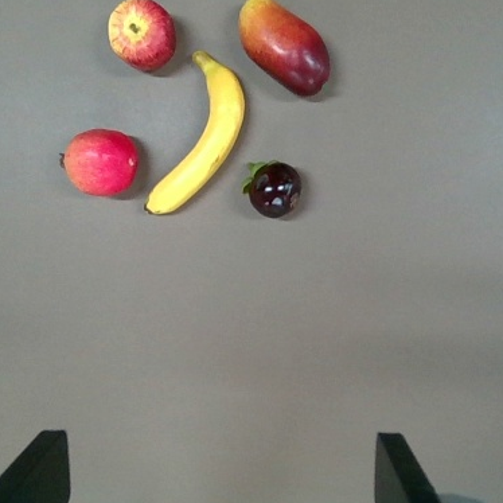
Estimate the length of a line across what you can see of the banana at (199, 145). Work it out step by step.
True size ~ 16.3 cm
Edge pixels: (180, 206), (224, 67)
Size in the image = sqrt((224 - 180)**2 + (206 - 67)**2) = 146 px
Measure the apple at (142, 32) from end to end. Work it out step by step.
True size ~ 6.9 cm
Edge pixels: (119, 56), (166, 9)
Size in the image = sqrt((166 - 119)**2 + (56 - 9)**2) = 66 px
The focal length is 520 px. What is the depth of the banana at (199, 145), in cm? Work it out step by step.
Depth = focal length * true size / size in the image = 520 * 16.3 / 146 = 58.1 cm
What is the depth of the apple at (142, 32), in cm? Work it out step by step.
Depth = focal length * true size / size in the image = 520 * 6.9 / 66 = 54.4 cm
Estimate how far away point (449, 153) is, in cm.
59.0
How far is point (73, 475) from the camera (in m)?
0.69
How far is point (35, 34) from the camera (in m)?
0.61
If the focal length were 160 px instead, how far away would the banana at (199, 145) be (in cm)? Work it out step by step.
Depth = focal length * true size / size in the image = 160 * 16.3 / 146 = 17.9 cm
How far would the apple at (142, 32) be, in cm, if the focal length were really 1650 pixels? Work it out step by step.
Depth = focal length * true size / size in the image = 1650 * 6.9 / 66 = 172.5 cm
